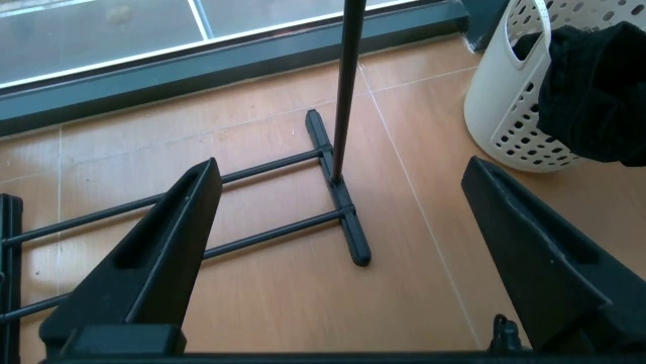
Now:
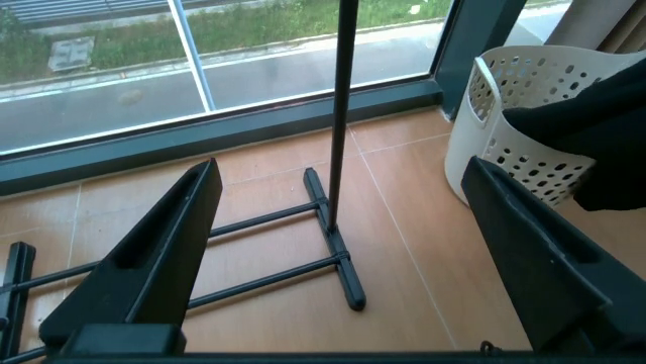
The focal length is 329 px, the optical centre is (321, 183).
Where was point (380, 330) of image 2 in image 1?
[385, 286]
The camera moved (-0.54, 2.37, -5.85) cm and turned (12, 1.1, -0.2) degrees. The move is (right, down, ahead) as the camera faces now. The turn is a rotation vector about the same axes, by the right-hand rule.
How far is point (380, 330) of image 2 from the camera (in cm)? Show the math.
Match in image 1: (385, 286)
Lens distortion: small
Corrected for the turn = (385, 286) rotated by (-12, -1.1, 0.2) degrees = (384, 368)
Disparity in y = 368 - 330 = 38 px
Pixels from centre = 368 - 183 = 185 px
Depth = (focal length * move down - pixels from centre * move ahead) / disparity = (329 * 2.37 - 185 * (-5.85)) / 38 = (779.73 - (-1082.25)) / 38 = 1861.98 / 38 = 49.0 cm
